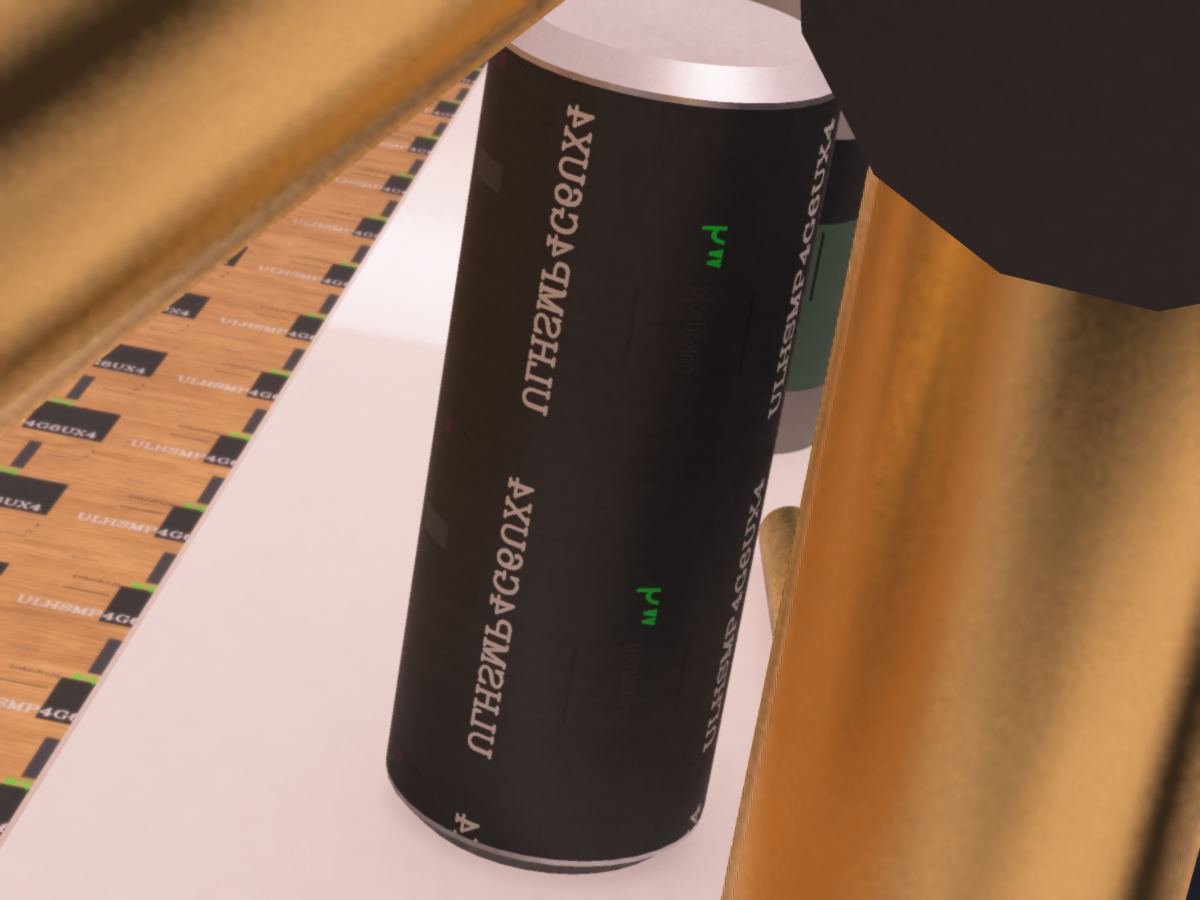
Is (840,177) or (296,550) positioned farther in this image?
(840,177)

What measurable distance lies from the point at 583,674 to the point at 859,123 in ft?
0.763

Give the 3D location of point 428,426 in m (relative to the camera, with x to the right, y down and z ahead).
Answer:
(-0.036, -0.005, 0.623)

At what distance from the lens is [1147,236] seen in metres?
0.220

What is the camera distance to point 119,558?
2.612 metres

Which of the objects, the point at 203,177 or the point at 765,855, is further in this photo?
the point at 765,855

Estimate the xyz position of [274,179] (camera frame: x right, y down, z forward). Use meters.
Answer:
(-0.022, -0.018, 0.198)

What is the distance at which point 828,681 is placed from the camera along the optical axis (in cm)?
25.5

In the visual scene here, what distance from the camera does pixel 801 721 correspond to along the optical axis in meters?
0.260

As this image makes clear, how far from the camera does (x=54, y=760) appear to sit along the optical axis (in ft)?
1.555

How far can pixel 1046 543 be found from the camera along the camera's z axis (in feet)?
0.789

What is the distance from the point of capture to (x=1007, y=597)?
0.243 meters

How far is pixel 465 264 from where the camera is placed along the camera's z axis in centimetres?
44.1

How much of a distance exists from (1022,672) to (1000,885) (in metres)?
0.020

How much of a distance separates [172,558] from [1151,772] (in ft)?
7.929

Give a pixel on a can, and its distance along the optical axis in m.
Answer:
(607,425), 0.431 m

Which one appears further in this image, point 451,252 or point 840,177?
point 451,252

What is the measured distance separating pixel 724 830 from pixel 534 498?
0.263ft
